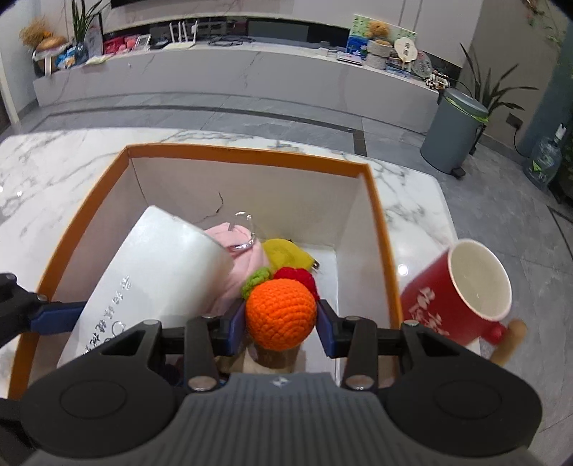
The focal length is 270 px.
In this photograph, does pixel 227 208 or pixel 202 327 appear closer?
pixel 202 327

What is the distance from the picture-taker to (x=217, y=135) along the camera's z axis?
37.8cm

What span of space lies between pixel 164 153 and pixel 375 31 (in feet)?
5.20

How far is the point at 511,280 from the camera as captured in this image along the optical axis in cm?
78.3

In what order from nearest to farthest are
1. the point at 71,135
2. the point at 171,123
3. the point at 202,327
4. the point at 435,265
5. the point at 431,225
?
the point at 202,327, the point at 435,265, the point at 431,225, the point at 71,135, the point at 171,123

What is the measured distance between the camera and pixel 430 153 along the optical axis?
46.41 inches

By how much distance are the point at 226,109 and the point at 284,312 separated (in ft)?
4.78

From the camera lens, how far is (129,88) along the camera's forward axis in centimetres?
143.1

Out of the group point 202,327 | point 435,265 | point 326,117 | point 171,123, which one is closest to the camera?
point 202,327

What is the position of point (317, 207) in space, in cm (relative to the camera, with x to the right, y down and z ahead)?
(3.1, -3.1, 24.6)

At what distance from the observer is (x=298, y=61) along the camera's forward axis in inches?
48.77

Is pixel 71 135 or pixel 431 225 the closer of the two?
pixel 431 225

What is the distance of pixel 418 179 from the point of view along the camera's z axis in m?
0.38

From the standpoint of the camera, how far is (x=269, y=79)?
4.417 feet

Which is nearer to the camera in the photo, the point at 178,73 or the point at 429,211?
the point at 429,211

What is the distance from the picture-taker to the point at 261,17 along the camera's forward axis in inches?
49.26

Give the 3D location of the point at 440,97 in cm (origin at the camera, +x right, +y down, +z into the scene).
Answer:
(78.6, -71.5, 103.1)

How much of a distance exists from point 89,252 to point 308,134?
3.903 ft

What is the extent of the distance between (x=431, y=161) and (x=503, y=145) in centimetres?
107.6

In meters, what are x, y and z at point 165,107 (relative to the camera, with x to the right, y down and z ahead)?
(-0.695, -0.782, 1.328)

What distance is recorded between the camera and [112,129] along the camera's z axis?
15.16 inches

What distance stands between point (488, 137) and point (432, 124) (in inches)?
35.07

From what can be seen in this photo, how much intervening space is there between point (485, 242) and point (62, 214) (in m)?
1.30
